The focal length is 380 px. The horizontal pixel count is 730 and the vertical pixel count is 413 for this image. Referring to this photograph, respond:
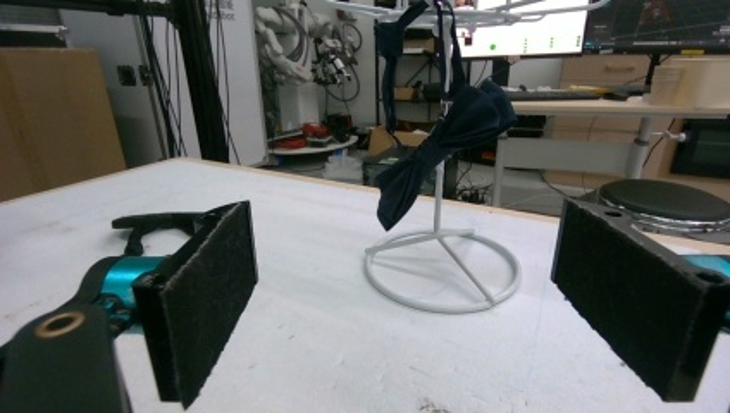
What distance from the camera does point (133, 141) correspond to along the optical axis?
220.5cm

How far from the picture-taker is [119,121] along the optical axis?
7.203 ft

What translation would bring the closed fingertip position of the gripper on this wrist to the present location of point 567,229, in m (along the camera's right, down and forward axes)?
(0.043, 0.000, -0.016)

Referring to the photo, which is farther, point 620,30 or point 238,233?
point 620,30

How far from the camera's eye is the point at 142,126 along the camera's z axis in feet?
6.978

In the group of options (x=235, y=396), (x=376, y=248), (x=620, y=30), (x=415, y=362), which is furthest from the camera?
(x=620, y=30)

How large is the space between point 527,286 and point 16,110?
78.42 inches

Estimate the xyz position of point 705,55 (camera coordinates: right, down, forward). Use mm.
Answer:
(1253, -554, 1376)

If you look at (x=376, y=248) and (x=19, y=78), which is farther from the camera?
(x=19, y=78)

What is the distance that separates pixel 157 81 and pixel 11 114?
673mm

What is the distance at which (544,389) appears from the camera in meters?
0.212

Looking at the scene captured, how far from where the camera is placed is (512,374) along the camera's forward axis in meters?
0.223

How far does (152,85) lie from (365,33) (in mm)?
1979

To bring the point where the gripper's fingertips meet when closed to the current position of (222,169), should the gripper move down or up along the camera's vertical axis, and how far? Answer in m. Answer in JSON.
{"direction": "up", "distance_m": 0.069}

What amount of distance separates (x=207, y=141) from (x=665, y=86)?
1636 mm

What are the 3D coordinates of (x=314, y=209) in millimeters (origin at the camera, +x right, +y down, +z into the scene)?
(-65, 4, 471)

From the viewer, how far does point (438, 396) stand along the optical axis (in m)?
0.209

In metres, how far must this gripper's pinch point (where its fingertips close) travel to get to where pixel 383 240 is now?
0.270

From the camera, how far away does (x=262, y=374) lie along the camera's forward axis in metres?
0.227

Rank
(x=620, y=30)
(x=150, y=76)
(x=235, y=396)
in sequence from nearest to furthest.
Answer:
(x=235, y=396) < (x=620, y=30) < (x=150, y=76)

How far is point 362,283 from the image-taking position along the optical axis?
31.5 centimetres

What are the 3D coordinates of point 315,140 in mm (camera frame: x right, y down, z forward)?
(-407, -535, 3067)

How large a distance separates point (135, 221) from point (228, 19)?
2277 mm

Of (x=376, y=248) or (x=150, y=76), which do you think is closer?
(x=376, y=248)

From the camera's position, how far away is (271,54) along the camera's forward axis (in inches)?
107.25

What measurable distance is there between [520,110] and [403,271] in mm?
1215

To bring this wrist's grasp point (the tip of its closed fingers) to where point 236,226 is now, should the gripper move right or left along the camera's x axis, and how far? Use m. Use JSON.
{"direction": "left", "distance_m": 0.040}
